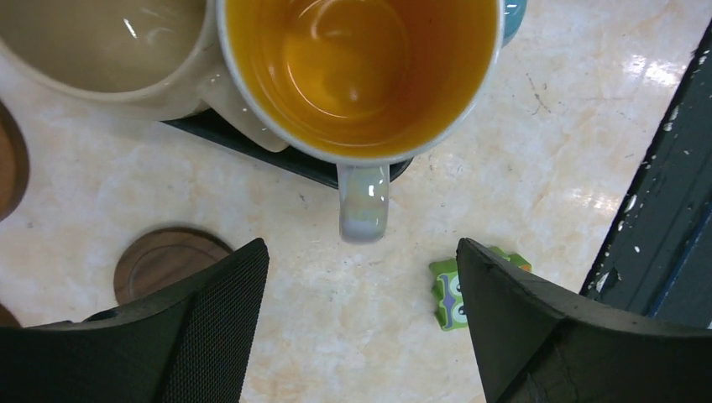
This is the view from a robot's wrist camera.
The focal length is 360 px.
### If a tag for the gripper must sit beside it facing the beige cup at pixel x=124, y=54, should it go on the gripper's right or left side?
Left.

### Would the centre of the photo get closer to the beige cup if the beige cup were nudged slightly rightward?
Yes.

